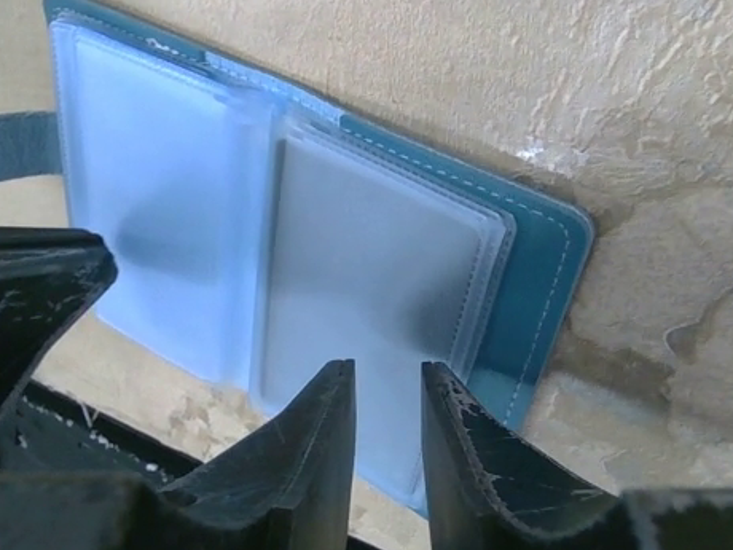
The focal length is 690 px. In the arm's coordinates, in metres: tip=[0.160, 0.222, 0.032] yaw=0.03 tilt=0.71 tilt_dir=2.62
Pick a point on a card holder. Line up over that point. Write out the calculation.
Card holder: at (317, 243)
Going straight down, the gripper lands at: (430, 346)
Gap right in the image ≈ -0.031 m
Gap up in the image ≈ 0.018 m
Image right, in the arm's axes = (cos(yaw), sin(yaw)) = (cos(0.03), sin(0.03)) = (1.000, 0.030)
Image up, in the arm's axes = (-sin(yaw), cos(yaw)) = (-0.030, 1.000)
Move = gap right · image right + gap up · image up = -0.031 · (1.000, 0.030) + 0.018 · (-0.030, 1.000) = (-0.032, 0.017) m
New position = tip + move = (0.160, 0.222) + (-0.032, 0.017) = (0.128, 0.239) m
Length of the move = √((-0.032)² + 0.017²) = 0.036 m
Lined up already (within 0.02 m)? 0.036 ≥ 0.02, so no
